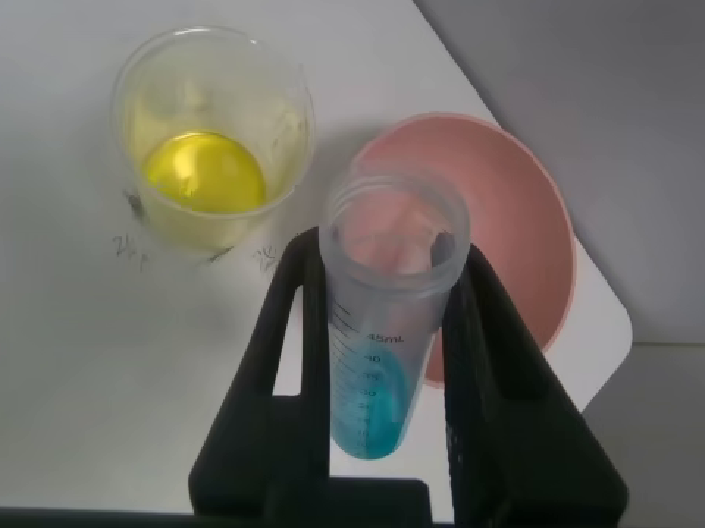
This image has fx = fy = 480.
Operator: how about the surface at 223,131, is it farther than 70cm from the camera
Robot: no
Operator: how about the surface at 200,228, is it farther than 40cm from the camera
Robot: no
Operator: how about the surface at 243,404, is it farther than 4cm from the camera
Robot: yes
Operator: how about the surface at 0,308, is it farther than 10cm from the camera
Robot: yes
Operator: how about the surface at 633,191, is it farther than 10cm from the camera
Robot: yes
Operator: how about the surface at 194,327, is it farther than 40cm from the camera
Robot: no
